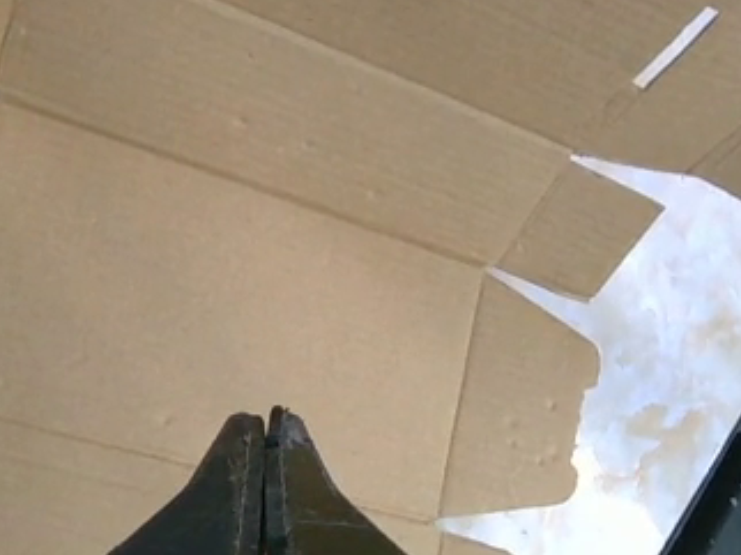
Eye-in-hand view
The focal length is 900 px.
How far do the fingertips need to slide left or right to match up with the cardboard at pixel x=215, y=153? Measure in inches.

Left by 0.6 inches

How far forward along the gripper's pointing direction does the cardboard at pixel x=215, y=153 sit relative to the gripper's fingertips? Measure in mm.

135 millimetres

